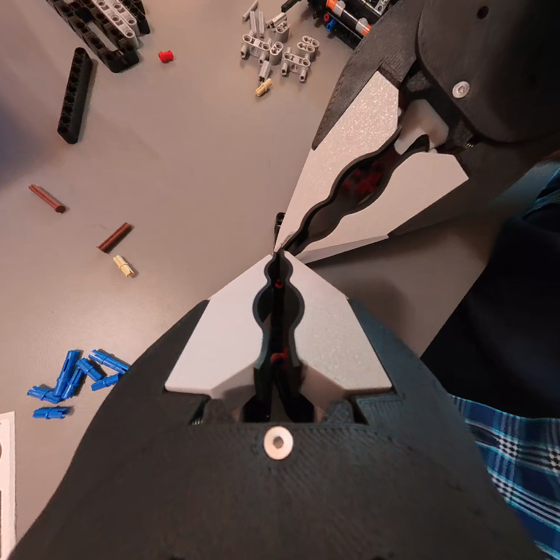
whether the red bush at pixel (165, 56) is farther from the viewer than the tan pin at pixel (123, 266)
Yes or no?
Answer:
Yes
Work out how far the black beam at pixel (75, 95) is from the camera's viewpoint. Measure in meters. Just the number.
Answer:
0.159
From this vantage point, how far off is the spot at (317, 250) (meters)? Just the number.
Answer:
0.138
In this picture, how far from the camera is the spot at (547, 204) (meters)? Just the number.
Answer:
0.200
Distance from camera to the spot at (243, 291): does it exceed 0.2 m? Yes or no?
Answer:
No
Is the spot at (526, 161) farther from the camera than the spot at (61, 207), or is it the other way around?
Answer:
spot at (61, 207)
